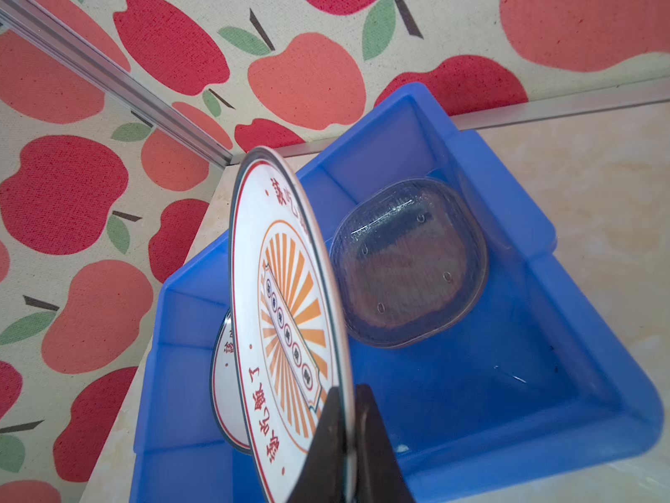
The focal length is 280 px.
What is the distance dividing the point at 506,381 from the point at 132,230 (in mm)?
635

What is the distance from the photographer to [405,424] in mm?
229

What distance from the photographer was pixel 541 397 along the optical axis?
184 millimetres

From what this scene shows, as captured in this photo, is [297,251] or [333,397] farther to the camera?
[297,251]

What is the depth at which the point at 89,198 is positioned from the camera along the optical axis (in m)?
0.505

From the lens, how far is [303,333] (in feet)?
0.467

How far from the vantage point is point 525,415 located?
185 millimetres

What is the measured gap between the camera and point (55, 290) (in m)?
0.485

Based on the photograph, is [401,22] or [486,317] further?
[401,22]

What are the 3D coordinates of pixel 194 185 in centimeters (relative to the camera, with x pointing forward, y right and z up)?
(63.3, -31.0, 13.9)

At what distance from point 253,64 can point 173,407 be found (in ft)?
1.310

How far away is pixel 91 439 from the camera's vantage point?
21.50 inches

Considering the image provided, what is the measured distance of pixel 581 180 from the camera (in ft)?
0.707

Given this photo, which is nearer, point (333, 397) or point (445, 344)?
point (333, 397)

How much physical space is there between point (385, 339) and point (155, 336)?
25.7 cm

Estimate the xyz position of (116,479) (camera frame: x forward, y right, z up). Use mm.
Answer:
(447, -322, -315)

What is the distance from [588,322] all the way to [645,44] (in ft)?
0.825

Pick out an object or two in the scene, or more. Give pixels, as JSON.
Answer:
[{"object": "clear glass plate", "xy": [407, 270]}]
